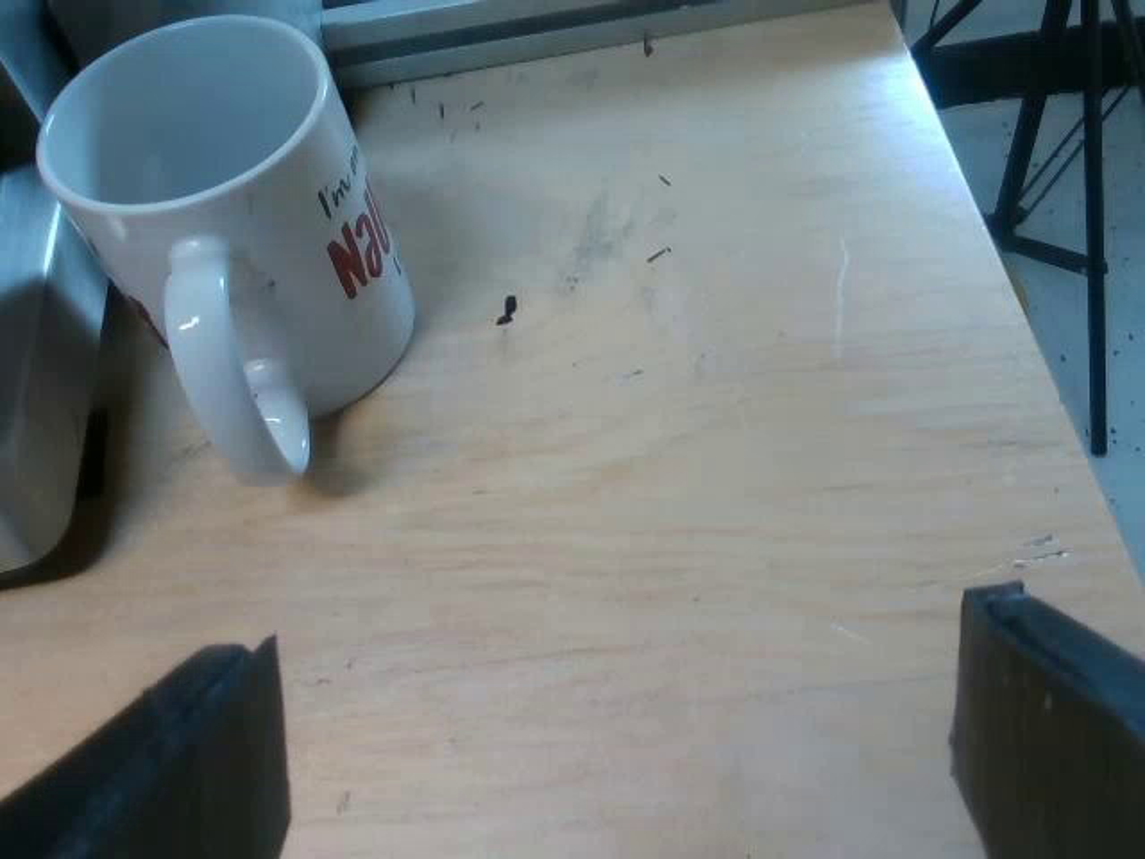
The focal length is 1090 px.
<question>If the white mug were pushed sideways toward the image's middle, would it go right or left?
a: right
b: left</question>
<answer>a</answer>
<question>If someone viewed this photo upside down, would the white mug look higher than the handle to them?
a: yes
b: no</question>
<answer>b</answer>
